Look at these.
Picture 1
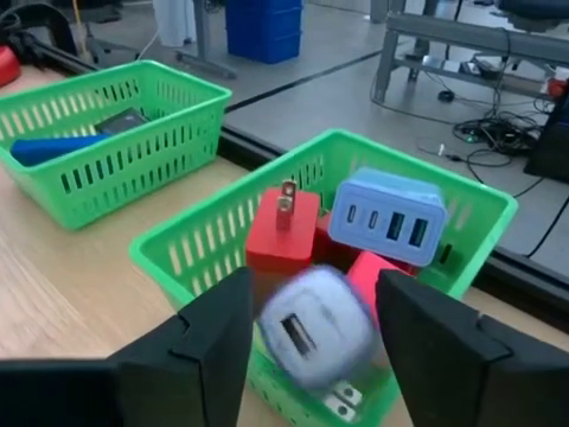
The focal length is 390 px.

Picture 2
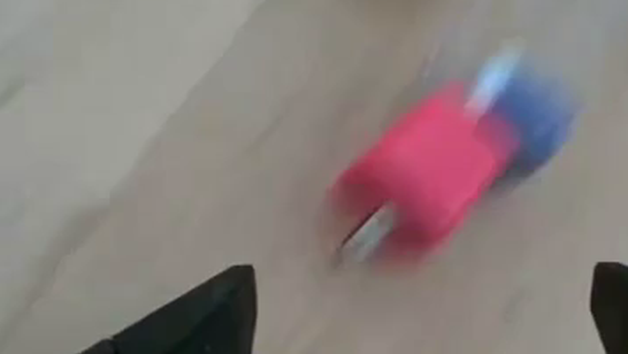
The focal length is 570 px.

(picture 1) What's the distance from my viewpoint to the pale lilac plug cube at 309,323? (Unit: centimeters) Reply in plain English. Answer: The distance between the lens and the pale lilac plug cube at 309,323 is 12.3 centimetres.
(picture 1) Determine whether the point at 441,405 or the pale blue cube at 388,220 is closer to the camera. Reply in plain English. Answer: In the comparison between the point at 441,405 and the pale blue cube at 388,220, the closer to the camera is the point at 441,405.
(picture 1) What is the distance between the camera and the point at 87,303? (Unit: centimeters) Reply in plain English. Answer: Looking through the camera, the point at 87,303 is about 20.8 centimetres away.
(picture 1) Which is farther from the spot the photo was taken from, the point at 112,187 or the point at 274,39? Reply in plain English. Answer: From the camera's viewpoint, the farther of the point at 112,187 and the point at 274,39 is the point at 274,39.
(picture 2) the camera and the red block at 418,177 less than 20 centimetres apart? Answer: Yes.
